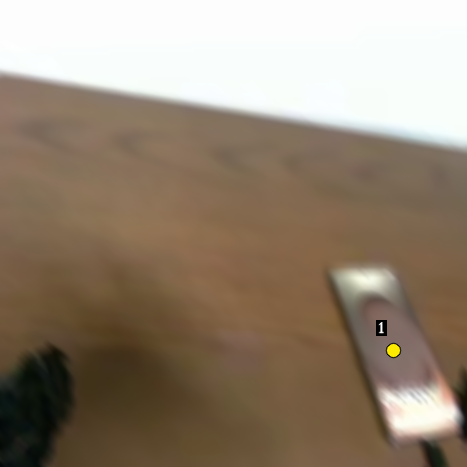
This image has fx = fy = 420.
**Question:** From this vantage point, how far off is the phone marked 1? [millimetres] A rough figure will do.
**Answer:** 367 mm

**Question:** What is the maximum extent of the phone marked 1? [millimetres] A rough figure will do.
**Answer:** 167 mm

